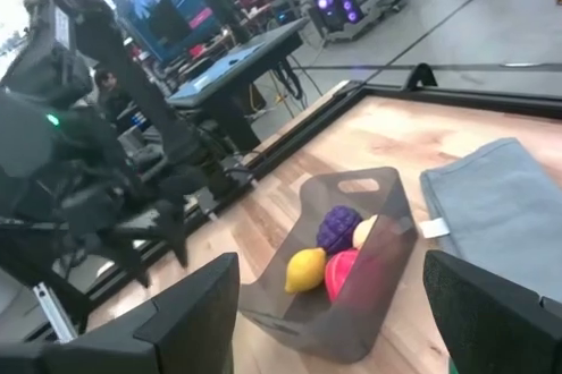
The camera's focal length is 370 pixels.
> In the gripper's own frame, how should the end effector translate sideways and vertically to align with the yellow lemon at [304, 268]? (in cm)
0.3 to the left; 16.0 down
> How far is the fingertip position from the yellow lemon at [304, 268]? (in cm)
30.9
